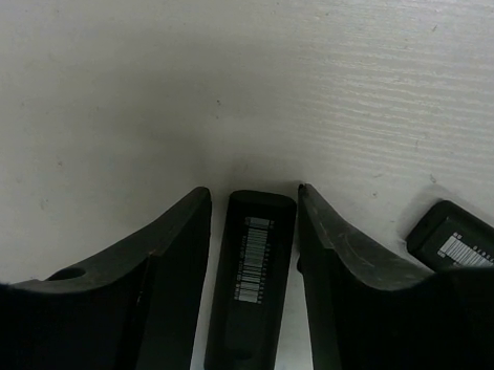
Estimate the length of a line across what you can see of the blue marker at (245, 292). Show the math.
Real size ≈ 2.4 cm
Edges: (215, 288), (283, 297)
Size in the image = √((283 − 215)² + (297 − 288)²) = 69 px
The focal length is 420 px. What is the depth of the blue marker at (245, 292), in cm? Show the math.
Distance from the camera = focal length × real size / size in the image = 420 × 2.4 / 69 = 14.6 cm
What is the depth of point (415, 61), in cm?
13.7
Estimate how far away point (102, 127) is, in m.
0.147
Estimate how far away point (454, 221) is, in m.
0.142
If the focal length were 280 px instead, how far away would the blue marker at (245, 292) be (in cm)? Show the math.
Distance from the camera = focal length × real size / size in the image = 280 × 2.4 / 69 = 9.7 cm
